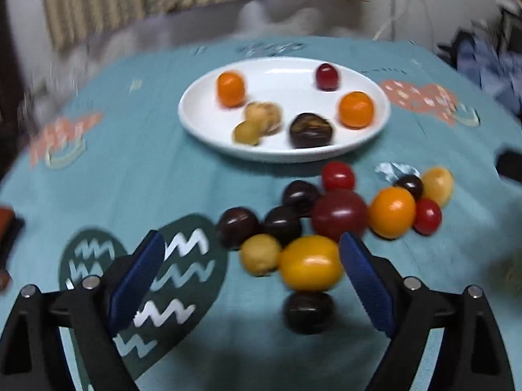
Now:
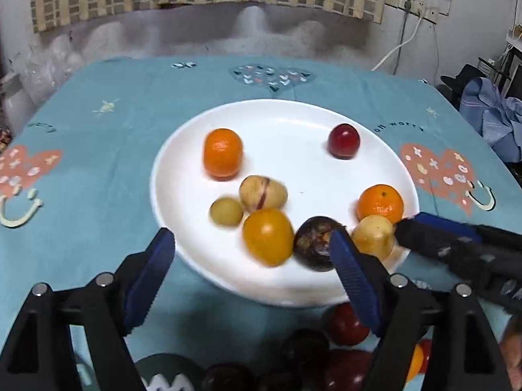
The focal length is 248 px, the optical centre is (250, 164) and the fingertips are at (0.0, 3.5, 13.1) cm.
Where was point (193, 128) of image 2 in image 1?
[208, 79]
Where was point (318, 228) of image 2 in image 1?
[304, 117]
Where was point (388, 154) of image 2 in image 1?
[365, 80]
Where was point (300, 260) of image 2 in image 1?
[296, 142]
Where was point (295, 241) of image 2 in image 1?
[290, 129]
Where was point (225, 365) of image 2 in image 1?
[237, 209]
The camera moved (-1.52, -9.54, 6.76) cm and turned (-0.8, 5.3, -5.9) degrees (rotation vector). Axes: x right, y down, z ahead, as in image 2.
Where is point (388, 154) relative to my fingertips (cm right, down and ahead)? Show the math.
Match in image 1: (365, 80)
Lens distortion: too large to triangulate
Depth by eye ≈ 25.6 cm
Right of the camera ≈ 16.1 cm
Down from the camera ≈ -1.2 cm
Offset = (right, down, depth) − fingertips = (16.1, -1.2, 25.6) − (0.0, 3.5, 13.1) = (16.1, -4.7, 12.5) cm
Would the fingertips close on that exact spot? no
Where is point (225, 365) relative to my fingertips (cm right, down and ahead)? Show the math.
Match in image 1: (237, 209)
Lens distortion: too large to triangulate
Depth by eye ≈ 11.6 cm
Right of the camera ≈ -1.6 cm
Down from the camera ≈ 12.5 cm
Offset = (right, down, depth) − fingertips = (-1.6, 12.5, 11.6) − (0.0, 3.5, 13.1) = (-1.6, 9.0, -1.5) cm
Would the fingertips close on that exact spot? no
